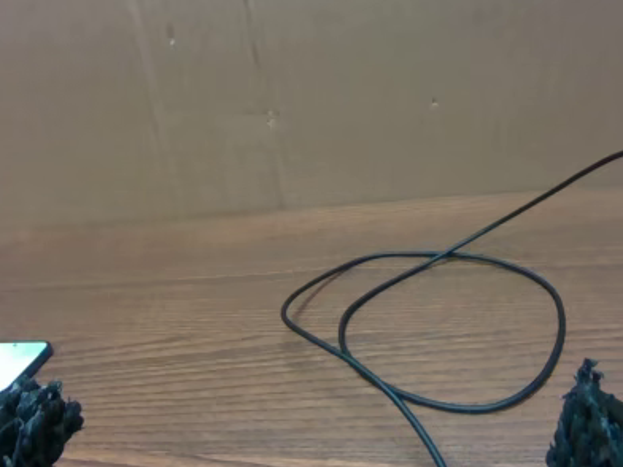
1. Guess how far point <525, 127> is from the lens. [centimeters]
about 57.1 cm
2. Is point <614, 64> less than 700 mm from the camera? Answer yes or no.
yes
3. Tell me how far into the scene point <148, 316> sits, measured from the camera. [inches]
about 19.2 in
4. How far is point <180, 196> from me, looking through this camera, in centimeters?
about 68.8 cm
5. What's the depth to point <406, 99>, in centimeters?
about 58.1 cm
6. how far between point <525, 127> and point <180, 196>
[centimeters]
about 43.5 cm
